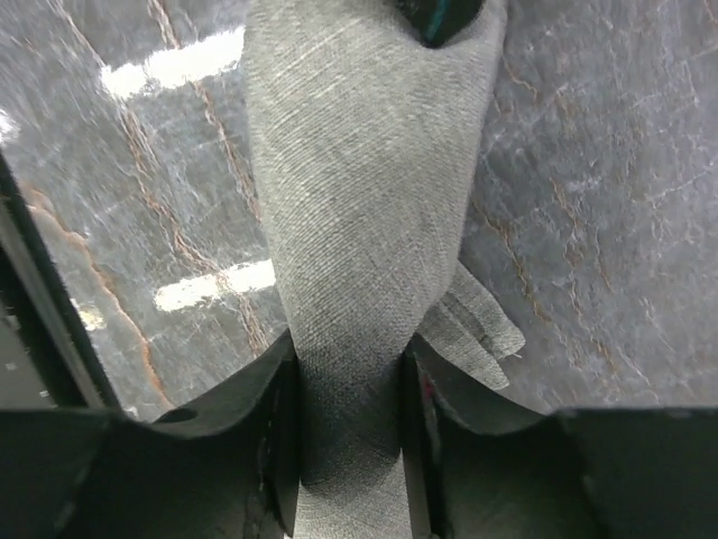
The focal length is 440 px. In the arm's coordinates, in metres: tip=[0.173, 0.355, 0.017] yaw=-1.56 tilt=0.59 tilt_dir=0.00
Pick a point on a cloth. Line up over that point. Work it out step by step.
Cloth: pixel (367, 117)
Where the gripper would land: (351, 331)
Offset right in the image ≈ 0.005 m
Offset up in the image ≈ 0.067 m
Image right, in the arm's axes = (cos(yaw), sin(yaw)) = (cos(-1.56), sin(-1.56)) = (0.011, -1.000)
Image up, in the arm's axes = (-sin(yaw), cos(yaw)) = (1.000, 0.011)
Move = offset right · image right + offset up · image up = 0.005 · (0.011, -1.000) + 0.067 · (1.000, 0.011) = (0.067, -0.004) m
Goal = tip + move = (0.173, 0.355) + (0.067, -0.004) = (0.240, 0.351) m
Length of the move = √(0.067² + (-0.004)²) = 0.067 m
Lined up before the move (within 0.02 m)? 0.067 ≥ 0.02, so no
